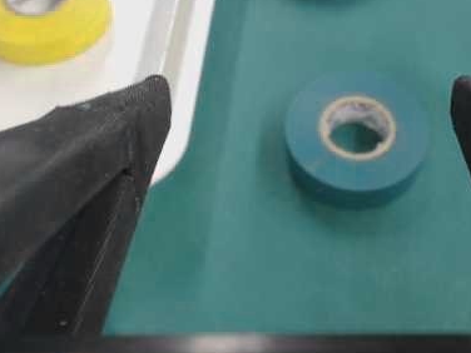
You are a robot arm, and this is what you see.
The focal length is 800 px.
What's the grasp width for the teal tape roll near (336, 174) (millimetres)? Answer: Roughly 69mm.
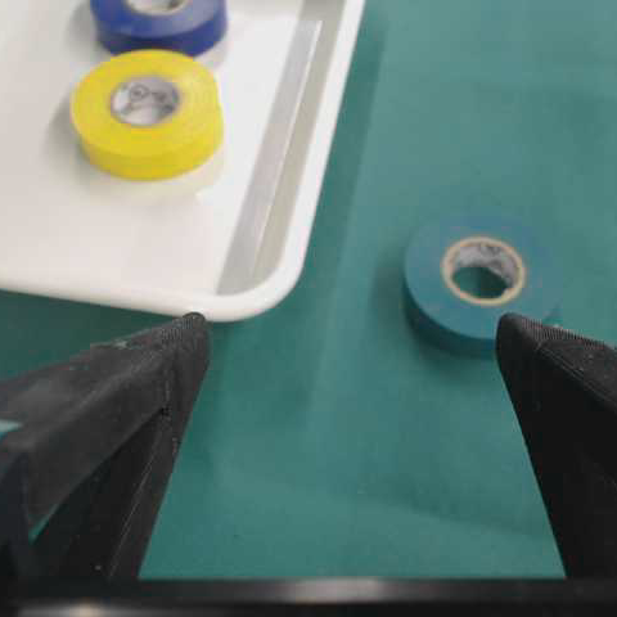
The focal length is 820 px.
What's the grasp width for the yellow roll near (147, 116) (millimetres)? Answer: Roughly 71mm.
